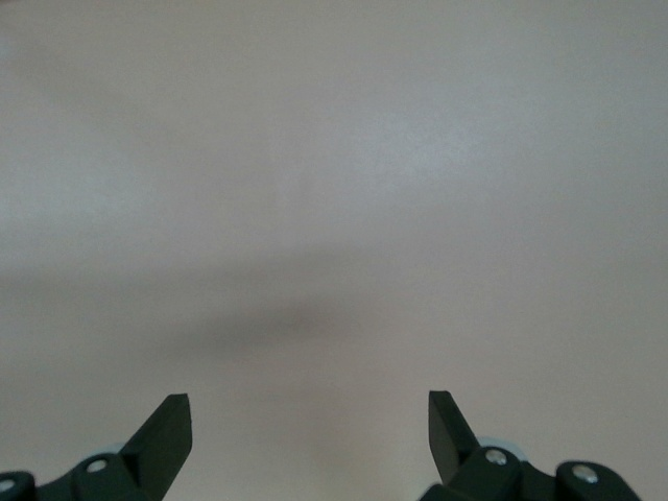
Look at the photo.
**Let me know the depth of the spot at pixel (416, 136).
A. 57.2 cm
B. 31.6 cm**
A

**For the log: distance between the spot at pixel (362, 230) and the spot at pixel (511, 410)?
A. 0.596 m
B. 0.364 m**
B

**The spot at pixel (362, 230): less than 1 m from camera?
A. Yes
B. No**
A

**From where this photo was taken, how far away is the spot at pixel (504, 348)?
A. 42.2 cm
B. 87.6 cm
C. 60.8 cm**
C

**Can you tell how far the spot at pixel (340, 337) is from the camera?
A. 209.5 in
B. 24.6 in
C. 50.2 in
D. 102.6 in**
B

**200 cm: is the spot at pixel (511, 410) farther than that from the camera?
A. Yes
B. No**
B

